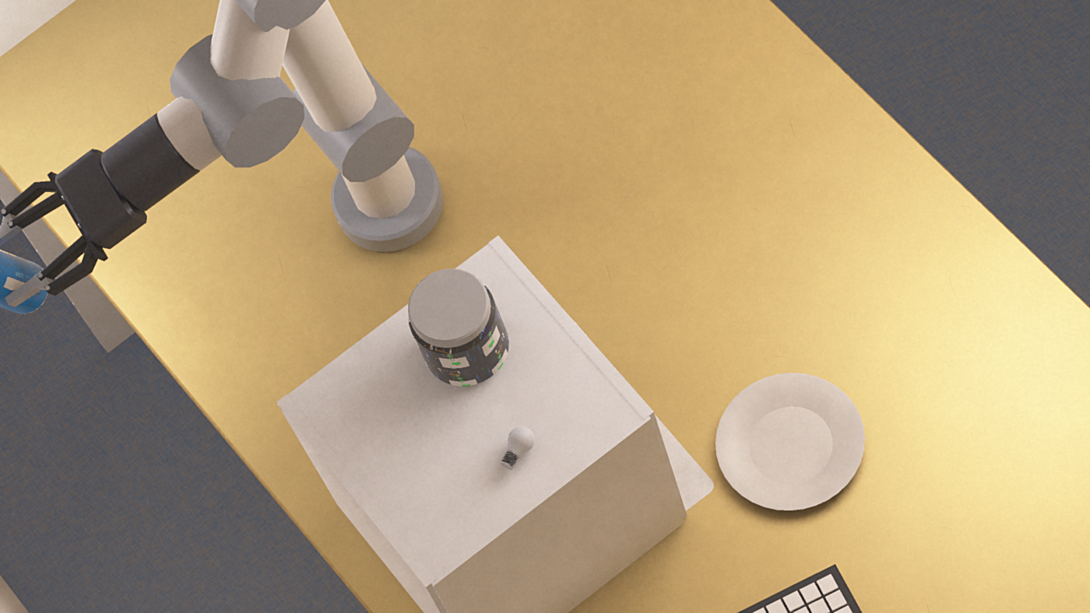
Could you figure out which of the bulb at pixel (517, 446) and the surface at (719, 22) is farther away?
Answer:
The surface at (719, 22), I'd say.
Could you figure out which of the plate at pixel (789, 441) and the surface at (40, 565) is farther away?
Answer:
The surface at (40, 565), I'd say.
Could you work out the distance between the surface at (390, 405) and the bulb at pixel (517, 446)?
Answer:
Estimated: 0.5 ft.
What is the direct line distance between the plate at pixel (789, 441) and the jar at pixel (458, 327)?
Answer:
They're about 1.5 ft apart.
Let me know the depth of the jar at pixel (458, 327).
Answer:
About 9.4 ft.
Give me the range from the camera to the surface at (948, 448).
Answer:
Close to 10.3 ft.
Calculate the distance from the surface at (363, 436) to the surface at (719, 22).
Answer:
~2.4 ft
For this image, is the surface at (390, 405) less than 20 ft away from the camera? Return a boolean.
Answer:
true
